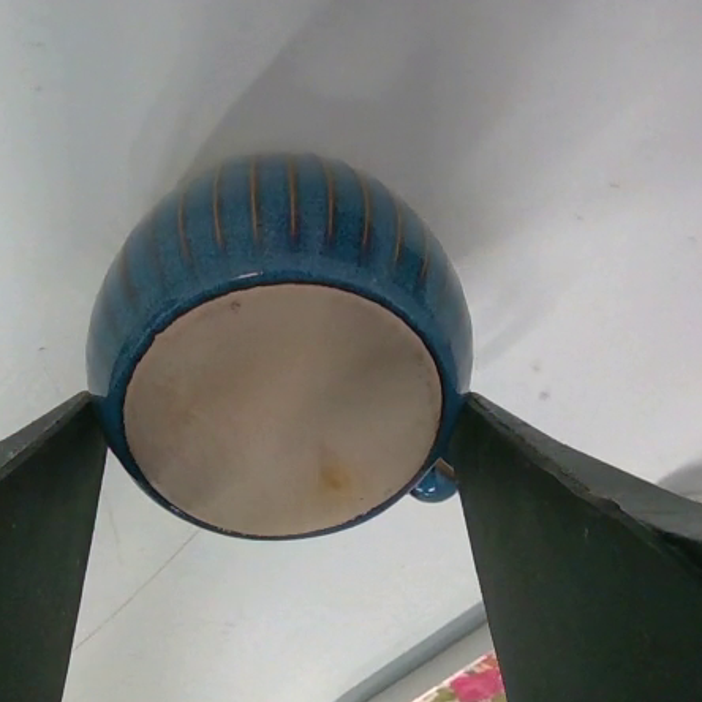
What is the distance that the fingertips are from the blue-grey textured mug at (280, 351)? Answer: Around 3.1 centimeters
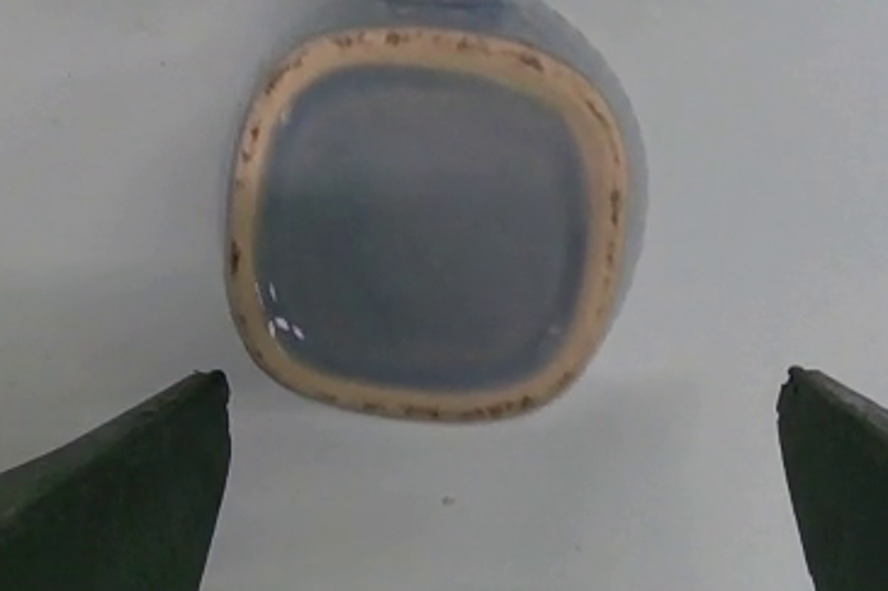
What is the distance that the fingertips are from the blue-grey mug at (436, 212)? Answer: Around 5.7 centimeters
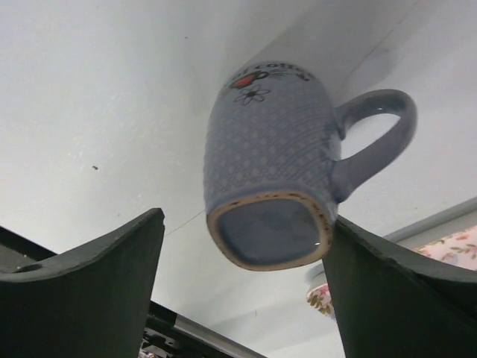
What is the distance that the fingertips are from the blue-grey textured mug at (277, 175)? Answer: Around 5.4 centimeters
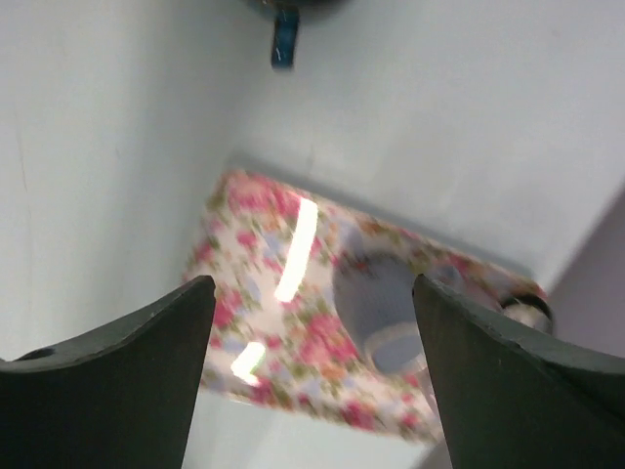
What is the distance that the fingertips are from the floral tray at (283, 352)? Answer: Around 22.6 centimeters
